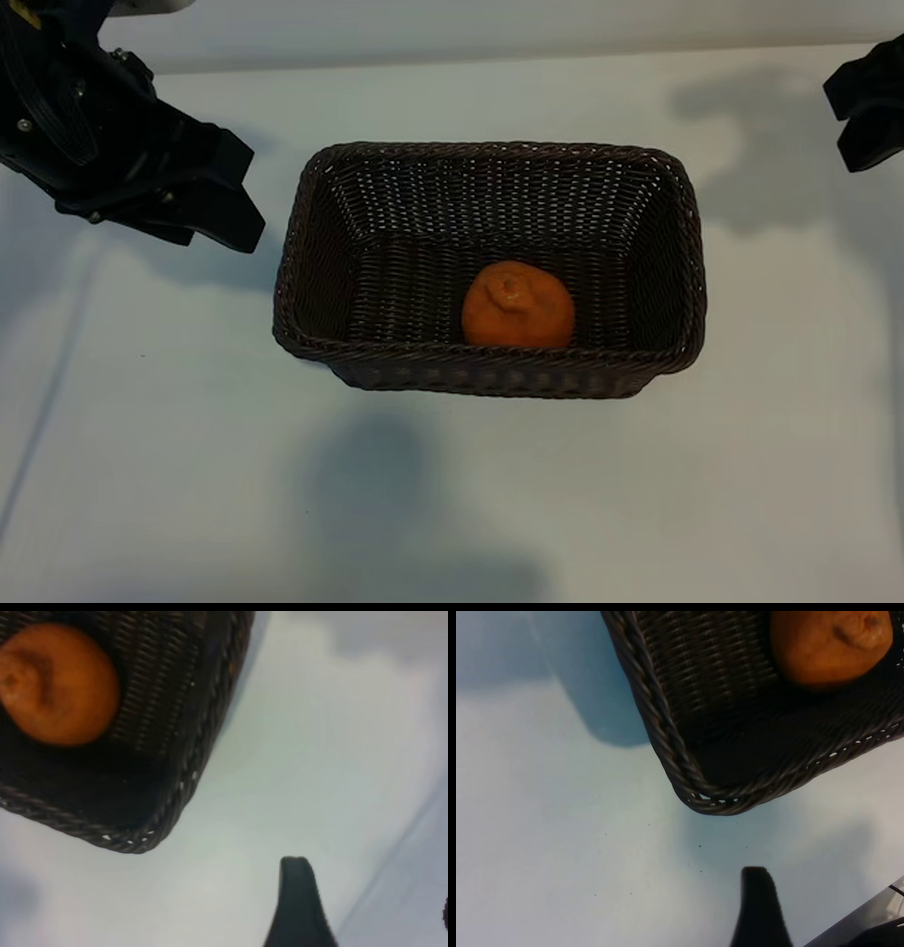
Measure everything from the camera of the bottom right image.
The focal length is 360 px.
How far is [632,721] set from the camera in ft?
1.151

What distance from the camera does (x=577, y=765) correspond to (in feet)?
1.117

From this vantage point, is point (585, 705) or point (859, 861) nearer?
point (585, 705)

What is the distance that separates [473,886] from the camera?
33.1 cm

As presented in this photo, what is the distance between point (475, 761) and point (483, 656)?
8.7cm

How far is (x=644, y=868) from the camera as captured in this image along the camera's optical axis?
38.8cm

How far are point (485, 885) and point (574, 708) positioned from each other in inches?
7.17

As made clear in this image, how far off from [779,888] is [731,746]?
234 millimetres

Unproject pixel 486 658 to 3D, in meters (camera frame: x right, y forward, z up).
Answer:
(-0.161, 0.297, 0.091)

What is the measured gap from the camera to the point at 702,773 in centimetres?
26.3

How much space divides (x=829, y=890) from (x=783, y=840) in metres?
0.118

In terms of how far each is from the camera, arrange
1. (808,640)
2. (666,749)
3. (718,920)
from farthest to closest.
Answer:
1. (718,920)
2. (808,640)
3. (666,749)

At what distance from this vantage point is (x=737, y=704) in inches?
14.01

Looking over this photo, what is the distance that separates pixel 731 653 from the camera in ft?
1.136

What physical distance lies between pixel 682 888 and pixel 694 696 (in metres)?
0.215

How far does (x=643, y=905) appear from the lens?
0.397 metres

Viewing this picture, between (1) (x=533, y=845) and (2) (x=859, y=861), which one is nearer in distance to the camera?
(1) (x=533, y=845)

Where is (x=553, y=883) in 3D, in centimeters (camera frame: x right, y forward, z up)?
(-12.9, 35.6, -11.2)

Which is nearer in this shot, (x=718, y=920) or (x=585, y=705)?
(x=585, y=705)

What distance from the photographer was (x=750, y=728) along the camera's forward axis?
35.2 centimetres

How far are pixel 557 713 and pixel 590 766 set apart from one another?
0.057 m

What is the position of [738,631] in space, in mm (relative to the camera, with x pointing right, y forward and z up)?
(51, 344, 131)

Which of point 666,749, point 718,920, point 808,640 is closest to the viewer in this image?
point 666,749
